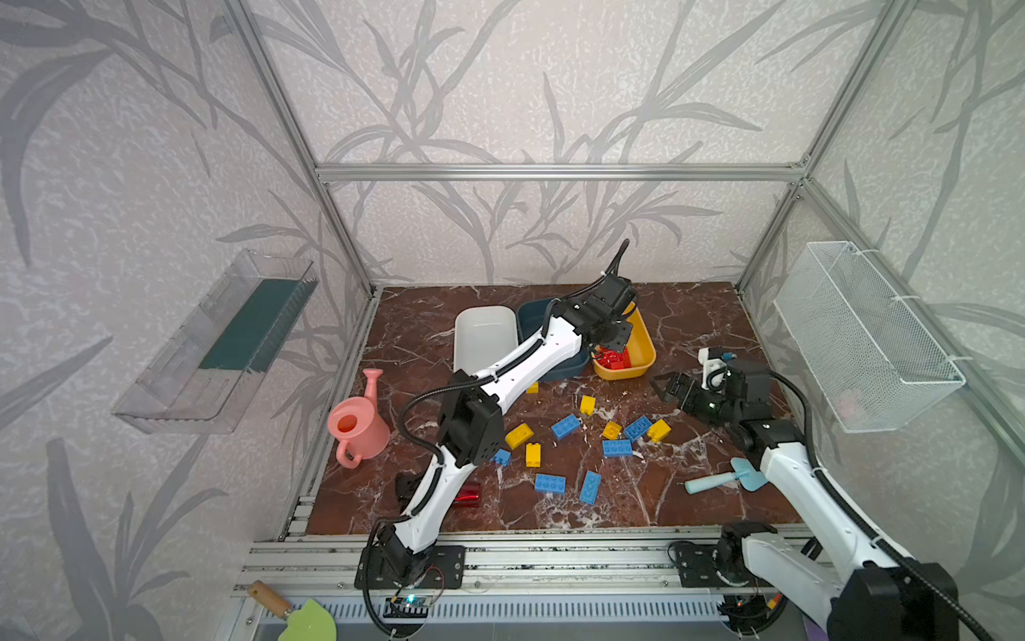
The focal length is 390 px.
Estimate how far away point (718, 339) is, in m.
1.11
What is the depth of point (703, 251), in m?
1.18
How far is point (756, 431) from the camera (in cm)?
59.0
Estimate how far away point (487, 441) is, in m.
0.55
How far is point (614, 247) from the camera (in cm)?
117.3
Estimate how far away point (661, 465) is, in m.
0.88
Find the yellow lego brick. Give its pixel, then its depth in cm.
(533, 452), 86.9 cm
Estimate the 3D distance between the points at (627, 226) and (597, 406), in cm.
51.4
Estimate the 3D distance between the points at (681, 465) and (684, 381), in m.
0.25
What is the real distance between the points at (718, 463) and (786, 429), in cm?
33.2
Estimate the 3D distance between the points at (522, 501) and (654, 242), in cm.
79.0
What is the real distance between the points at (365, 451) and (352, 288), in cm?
52.8
